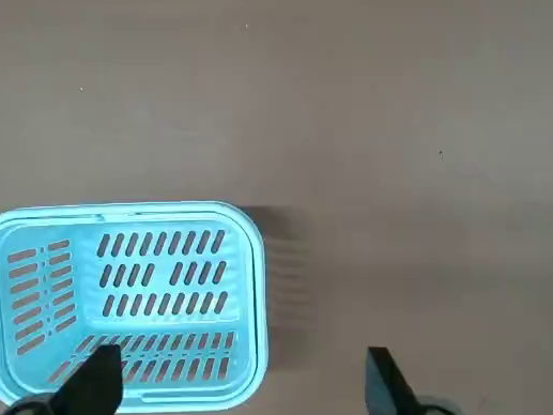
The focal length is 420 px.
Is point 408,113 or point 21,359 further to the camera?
point 408,113

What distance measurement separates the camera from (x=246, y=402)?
0.643 metres

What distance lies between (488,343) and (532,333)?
69 mm

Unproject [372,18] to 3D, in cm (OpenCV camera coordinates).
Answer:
(13.8, -27.1, 60.2)

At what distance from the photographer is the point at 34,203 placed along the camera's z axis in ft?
2.035

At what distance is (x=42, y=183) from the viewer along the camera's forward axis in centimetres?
61.8

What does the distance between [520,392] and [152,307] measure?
0.588 metres

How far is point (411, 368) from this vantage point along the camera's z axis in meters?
0.639

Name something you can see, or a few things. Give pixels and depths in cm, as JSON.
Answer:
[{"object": "blue basket", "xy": [123, 305], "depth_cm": 63.1}]

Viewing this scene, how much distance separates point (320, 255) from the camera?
0.626 metres

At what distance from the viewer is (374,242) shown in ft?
2.051

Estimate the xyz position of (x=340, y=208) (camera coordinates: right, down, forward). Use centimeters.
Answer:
(9.5, 0.1, 62.1)

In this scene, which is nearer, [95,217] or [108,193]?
[95,217]

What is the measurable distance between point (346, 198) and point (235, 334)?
0.847 feet

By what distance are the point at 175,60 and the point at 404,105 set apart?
340 mm

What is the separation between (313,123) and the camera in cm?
61.3

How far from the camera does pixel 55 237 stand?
0.566 m

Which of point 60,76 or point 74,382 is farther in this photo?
point 60,76
